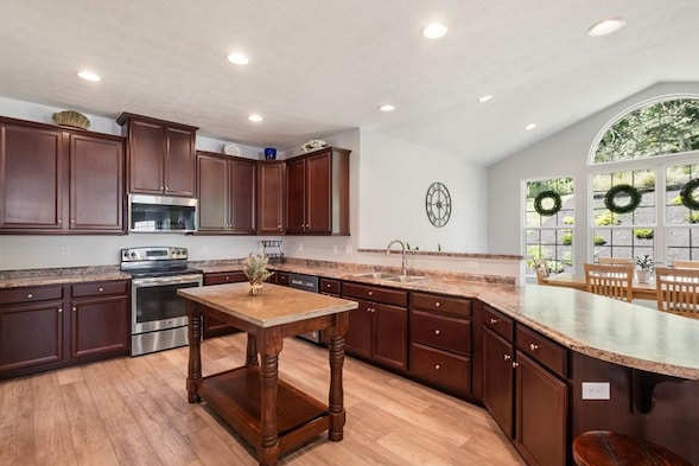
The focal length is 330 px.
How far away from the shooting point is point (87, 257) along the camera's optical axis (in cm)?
402

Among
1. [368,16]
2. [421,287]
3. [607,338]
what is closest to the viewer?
[607,338]

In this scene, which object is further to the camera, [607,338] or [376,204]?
[376,204]

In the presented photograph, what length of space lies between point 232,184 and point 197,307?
8.50 feet

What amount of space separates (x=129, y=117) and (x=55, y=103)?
2.30 ft

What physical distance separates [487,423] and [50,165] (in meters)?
4.77

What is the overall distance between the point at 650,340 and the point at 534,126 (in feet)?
17.6

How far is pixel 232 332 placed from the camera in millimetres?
4719

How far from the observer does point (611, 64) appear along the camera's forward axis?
4.18m

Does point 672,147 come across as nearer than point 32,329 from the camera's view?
No

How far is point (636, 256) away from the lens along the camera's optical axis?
5799 millimetres

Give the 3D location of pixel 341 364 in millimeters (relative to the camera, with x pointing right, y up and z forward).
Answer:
(-56, -912, 2309)

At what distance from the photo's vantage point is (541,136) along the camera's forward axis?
21.7 feet

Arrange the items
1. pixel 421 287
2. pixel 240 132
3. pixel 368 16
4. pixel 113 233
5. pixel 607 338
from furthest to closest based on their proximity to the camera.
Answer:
1. pixel 240 132
2. pixel 113 233
3. pixel 421 287
4. pixel 368 16
5. pixel 607 338

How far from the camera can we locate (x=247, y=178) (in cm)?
506

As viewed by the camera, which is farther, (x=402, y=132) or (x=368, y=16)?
(x=402, y=132)

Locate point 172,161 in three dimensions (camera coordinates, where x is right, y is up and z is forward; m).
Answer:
(-2.23, 0.90, 4.23)

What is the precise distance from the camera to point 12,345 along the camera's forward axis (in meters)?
3.16

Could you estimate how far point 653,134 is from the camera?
220 inches

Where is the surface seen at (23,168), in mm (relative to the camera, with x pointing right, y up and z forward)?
(-3272, 642, 3378)

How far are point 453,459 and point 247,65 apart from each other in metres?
3.28

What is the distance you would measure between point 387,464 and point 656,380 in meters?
1.48

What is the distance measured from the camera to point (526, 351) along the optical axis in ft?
6.50
